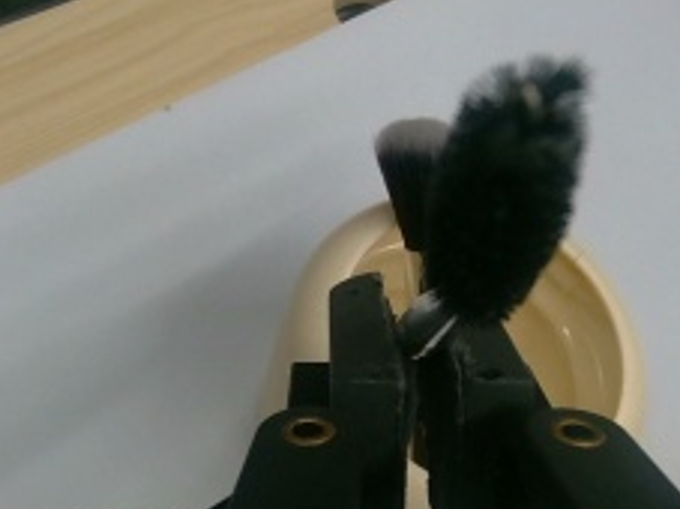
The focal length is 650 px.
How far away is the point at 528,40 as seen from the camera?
1.192 ft

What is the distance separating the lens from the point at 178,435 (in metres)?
0.238

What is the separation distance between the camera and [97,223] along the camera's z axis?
27.1 cm

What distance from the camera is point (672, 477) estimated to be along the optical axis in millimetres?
264

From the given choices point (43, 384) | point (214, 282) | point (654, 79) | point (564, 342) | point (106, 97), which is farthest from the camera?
point (654, 79)

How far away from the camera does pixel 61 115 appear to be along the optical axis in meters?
0.317

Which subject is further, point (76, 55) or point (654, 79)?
point (654, 79)

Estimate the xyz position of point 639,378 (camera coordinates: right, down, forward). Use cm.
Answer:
(8.0, 3.3, 17.1)

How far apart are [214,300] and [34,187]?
9.1 cm

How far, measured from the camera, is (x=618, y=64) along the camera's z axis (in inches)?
14.48

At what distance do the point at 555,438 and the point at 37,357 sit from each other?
0.220 m

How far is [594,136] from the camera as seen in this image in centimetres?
34.1

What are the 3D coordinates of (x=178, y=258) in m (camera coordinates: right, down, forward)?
(-0.067, 0.002, 0.270)

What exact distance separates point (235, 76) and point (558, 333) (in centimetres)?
19.9

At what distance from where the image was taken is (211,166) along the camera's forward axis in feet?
0.962

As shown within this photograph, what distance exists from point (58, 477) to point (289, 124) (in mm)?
180

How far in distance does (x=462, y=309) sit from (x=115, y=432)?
0.608 feet

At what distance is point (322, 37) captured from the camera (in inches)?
13.35

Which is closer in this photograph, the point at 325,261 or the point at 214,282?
the point at 325,261

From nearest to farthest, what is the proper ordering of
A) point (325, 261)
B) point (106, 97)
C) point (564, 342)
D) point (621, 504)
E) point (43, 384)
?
point (621, 504) → point (325, 261) → point (564, 342) → point (43, 384) → point (106, 97)

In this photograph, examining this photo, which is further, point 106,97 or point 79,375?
point 106,97

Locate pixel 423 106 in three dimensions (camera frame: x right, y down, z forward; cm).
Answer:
(4.2, -7.4, 33.0)

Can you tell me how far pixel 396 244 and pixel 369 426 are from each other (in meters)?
0.103
